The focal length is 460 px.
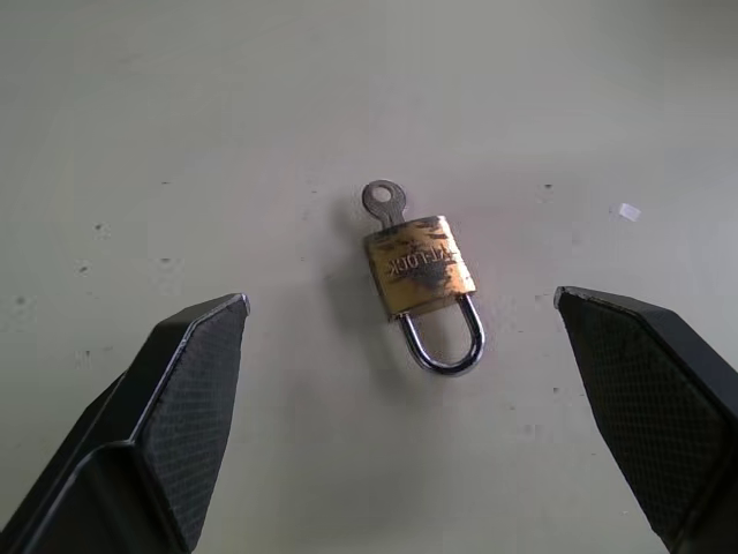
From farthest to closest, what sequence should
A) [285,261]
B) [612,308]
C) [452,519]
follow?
[285,261] > [452,519] > [612,308]

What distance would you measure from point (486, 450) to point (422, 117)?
0.332 feet

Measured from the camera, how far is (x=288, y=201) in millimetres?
136

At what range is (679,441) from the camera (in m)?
0.064

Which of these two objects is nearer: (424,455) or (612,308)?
(612,308)

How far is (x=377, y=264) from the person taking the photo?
0.122m

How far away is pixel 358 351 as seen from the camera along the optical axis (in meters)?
0.122

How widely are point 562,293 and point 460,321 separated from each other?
33mm

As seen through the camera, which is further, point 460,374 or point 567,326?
point 460,374

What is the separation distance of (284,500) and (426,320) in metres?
0.057

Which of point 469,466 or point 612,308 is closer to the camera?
point 612,308

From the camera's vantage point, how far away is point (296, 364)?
0.119m

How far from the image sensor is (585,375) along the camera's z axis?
0.091 metres

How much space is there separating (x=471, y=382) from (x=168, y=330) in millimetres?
78

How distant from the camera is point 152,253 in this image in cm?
12.8

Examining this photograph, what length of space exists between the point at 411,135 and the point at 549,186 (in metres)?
0.046

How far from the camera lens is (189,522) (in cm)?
6.7

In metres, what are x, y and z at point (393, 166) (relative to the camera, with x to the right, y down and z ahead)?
(0.009, -0.034, 0.141)

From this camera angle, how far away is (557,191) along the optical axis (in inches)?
5.52

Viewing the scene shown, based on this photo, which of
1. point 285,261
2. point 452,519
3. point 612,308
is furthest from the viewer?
point 285,261

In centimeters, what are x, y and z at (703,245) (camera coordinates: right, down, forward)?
(10.2, -0.9, 13.4)

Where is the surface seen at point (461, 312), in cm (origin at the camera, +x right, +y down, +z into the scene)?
(2.7, 1.0, 12.5)
